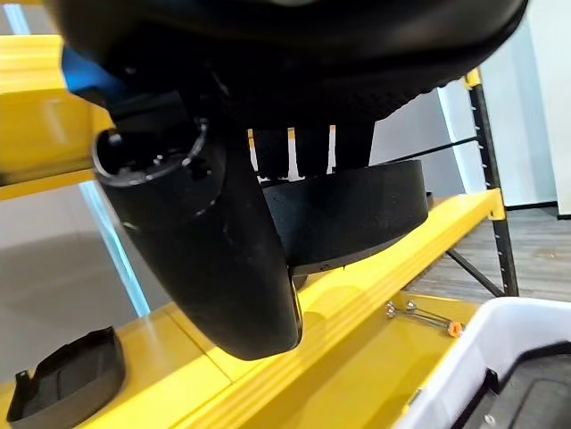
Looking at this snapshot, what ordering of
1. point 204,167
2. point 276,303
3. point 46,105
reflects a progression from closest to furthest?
point 204,167 → point 276,303 → point 46,105

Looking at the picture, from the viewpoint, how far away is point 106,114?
0.935ft

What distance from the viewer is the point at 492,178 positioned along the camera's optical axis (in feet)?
2.740

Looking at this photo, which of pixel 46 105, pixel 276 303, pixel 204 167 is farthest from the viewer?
pixel 46 105

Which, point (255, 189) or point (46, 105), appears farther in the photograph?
point (46, 105)

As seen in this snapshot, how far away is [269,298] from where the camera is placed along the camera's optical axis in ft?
0.236

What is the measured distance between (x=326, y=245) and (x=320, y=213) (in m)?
0.010

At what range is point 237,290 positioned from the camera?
66 millimetres

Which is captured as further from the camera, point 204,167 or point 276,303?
point 276,303

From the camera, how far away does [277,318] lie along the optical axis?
0.077 metres

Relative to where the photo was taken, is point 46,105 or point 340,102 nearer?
point 340,102

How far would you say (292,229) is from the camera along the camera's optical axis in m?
0.083

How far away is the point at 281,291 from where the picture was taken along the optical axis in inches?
2.94

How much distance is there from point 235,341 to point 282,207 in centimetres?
4.1

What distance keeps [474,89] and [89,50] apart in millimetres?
994

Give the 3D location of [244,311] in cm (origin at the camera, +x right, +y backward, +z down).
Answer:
(-1.1, -7.0, 2.3)

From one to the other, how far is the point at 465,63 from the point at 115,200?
7.5cm

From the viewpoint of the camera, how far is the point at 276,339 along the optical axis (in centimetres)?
8.0

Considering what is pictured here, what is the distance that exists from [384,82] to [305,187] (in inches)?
1.41

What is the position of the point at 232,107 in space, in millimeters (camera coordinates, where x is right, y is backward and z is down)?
(-12, -62, -27)

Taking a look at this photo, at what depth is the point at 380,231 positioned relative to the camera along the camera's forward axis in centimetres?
8.7

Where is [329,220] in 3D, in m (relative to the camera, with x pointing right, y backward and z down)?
(0.014, -0.083, -0.001)
